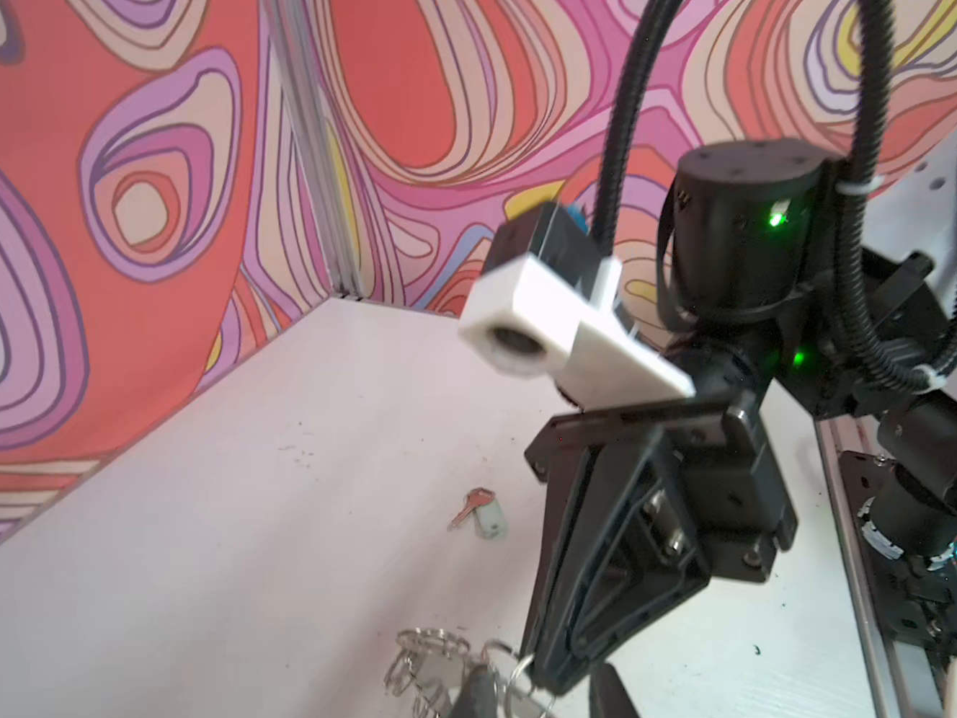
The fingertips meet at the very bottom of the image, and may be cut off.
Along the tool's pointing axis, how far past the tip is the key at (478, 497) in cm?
32.3 cm
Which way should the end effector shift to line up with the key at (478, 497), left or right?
left
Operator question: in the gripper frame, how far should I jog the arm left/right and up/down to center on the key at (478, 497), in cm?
left 6.0 cm; down 18.5 cm
